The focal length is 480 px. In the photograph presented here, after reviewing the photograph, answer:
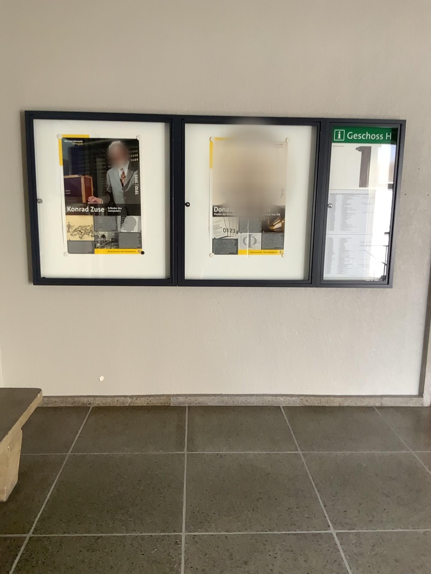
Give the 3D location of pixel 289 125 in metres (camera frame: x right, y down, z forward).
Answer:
(0.48, -1.06, 3.17)

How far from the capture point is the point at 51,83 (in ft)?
10.0

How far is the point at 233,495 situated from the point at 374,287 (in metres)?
1.78

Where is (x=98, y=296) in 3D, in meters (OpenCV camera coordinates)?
(-0.81, 0.07, 3.32)

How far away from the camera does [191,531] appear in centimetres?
214

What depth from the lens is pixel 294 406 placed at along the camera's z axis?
3.46 meters

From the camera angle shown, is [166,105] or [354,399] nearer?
[166,105]

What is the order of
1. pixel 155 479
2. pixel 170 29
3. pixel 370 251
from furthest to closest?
pixel 370 251
pixel 170 29
pixel 155 479

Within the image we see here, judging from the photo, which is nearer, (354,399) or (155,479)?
(155,479)

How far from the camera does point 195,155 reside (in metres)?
3.18

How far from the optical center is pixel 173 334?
11.1 feet

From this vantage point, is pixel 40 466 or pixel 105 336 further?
pixel 105 336

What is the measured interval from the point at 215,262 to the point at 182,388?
0.94 m

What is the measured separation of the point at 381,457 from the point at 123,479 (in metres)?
1.47

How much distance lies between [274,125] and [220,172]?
47 centimetres

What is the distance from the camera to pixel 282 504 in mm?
2340

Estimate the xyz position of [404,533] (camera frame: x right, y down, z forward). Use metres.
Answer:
(0.84, 1.12, 2.15)

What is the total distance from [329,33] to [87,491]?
306 centimetres

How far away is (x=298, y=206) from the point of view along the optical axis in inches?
129

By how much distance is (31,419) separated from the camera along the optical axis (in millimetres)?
3197

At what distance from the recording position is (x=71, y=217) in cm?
321

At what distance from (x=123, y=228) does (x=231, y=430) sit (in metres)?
1.51

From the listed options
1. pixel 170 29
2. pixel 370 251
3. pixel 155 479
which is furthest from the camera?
pixel 370 251
